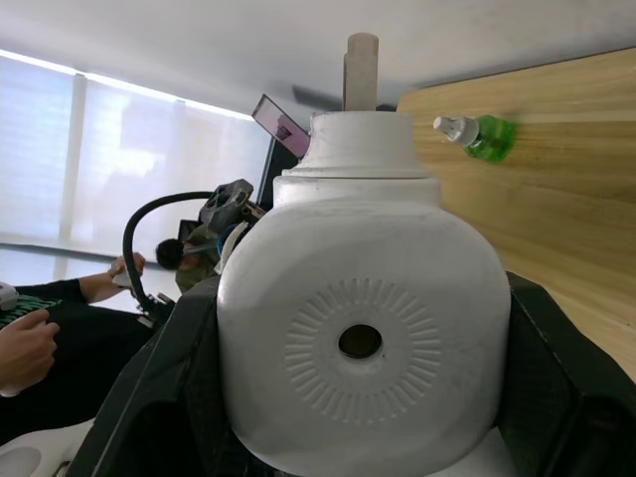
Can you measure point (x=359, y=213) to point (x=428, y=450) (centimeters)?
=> 4.7
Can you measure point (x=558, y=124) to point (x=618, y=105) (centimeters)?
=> 5.0
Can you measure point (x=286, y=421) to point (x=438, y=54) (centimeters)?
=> 49.8
